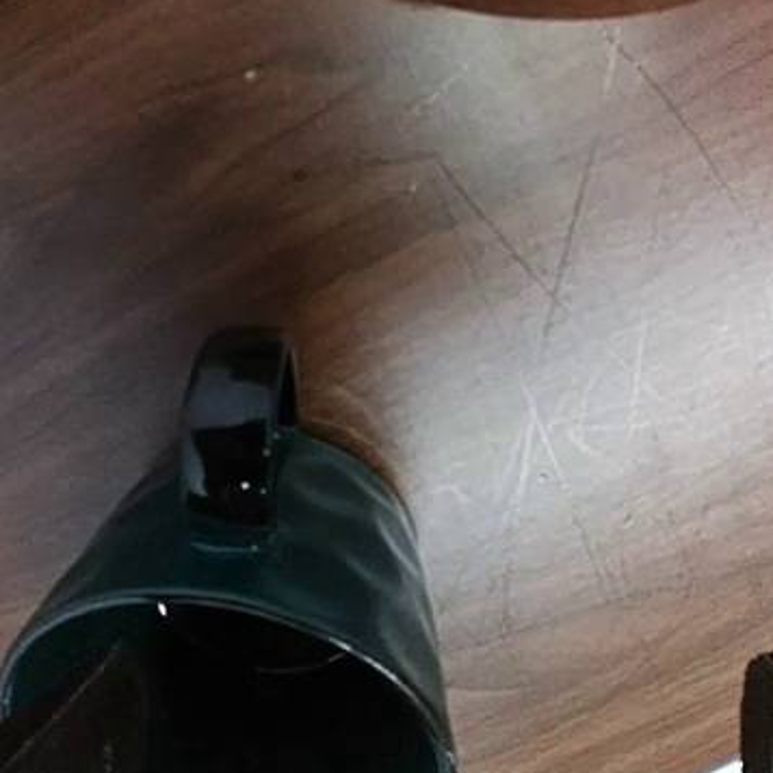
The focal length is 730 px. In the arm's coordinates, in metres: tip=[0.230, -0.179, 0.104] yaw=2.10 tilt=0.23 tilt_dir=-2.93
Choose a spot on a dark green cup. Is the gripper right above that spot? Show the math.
Dark green cup: at (254, 572)
Going straight down, the gripper lands at: (414, 450)
Error right in the picture ≈ -0.030 m
Error up in the picture ≈ 0.008 m (as if seen from straight overhead; perspective puts the point's pixel below the landing spot)
Picture right, in the arm's axes = (cos(yaw), sin(yaw)) = (cos(2.10), sin(2.10)) = (-0.505, 0.863)
Picture up, in the arm's axes = (-sin(yaw), cos(yaw)) = (-0.863, -0.505)
Move = error right * picture right + error up * picture up = -0.030 * (-0.505, 0.863) + 0.008 * (-0.863, -0.505) = (0.008, -0.030) m
Target = tip + move = (0.230, -0.179) + (0.008, -0.030) = (0.238, -0.209) m
Distance to move = sqrt(0.008^2 + (-0.030)^2) = 0.031 m
Lined up (within 0.02 m)? 0.031 >= 0.02, so no
